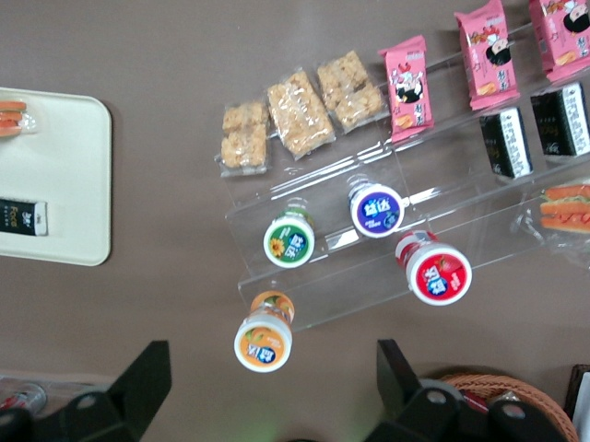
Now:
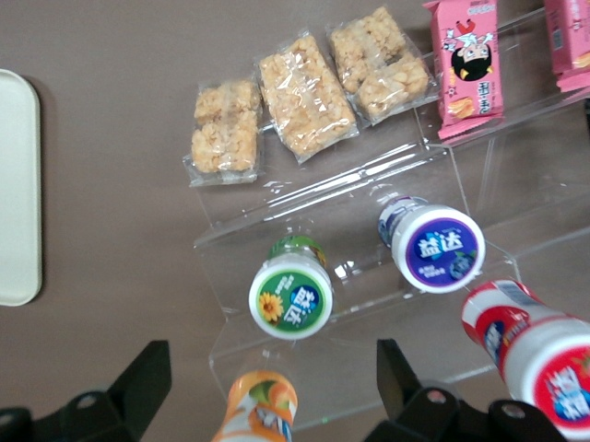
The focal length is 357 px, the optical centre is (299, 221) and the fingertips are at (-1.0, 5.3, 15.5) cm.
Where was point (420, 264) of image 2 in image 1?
[366, 220]
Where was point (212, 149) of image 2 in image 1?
[236, 151]
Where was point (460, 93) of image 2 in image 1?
[402, 111]
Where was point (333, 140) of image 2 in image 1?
[318, 144]
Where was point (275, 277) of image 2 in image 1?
[279, 228]
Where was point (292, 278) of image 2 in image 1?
[290, 229]
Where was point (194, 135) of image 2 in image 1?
[223, 141]
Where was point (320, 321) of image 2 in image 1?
[306, 255]
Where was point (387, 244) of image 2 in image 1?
[350, 210]
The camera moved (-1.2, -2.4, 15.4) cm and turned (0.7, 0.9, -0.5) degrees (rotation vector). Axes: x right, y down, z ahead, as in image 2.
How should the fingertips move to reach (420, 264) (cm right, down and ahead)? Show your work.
In image 1: (366, 220)
Lens distortion: small
With the camera's turn undone = (366, 220) rotated by (-0.7, -0.9, 0.5) degrees = (360, 225)
Shift in x = 360 - 420 = -60 px
Pixels from centre = 360 - 299 = 61 px
Depth = (focal length * move right - pixels from centre * move ahead) / shift = (357 * (-1.2) - 61 * 15.4) / (-60) = (-428.4 - 939.4) / (-60) = -1367.8 / (-60) = 22.8 cm
Right of the camera = (x - centre x) * depth / focal length = (420 - 299) * 22.8 / 357 = 7.7 cm
Down from the camera = (y - centre y) * depth / focal length = (264 - 221) * 22.8 / 357 = 2.7 cm
From the fingertips = (right, down, depth) - fingertips = (7.7, 2.7, 22.8) - (-1.0, 5.3, 15.5) = (8.7, -2.6, 7.3) cm
If I closed now, would that point be between the fingertips? no
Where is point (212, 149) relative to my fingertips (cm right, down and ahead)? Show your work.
In image 1: (236, 151)
Lens distortion: small
With the camera's turn undone = (236, 151) rotated by (-0.7, -0.9, 0.5) degrees = (231, 155)
Shift in x = 231 - 212 = 19 px
Pixels from centre = 231 - 299 = -68 px
Depth = (focal length * move right - pixels from centre * move ahead) / shift = (357 * (-1.2) - (-68) * 15.4) / 19 = (-428.4 - (-1047.2)) / 19 = 618.8 / 19 = 32.6 cm
Right of the camera = (x - centre x) * depth / focal length = (212 - 299) * 32.6 / 357 = -7.9 cm
Down from the camera = (y - centre y) * depth / focal length = (149 - 221) * 32.6 / 357 = -6.6 cm
From the fingertips = (right, down, depth) - fingertips = (-7.9, -6.6, 32.6) - (-1.0, 5.3, 15.5) = (-6.9, -11.9, 17.1) cm
If I closed now, would that point be between the fingertips? no
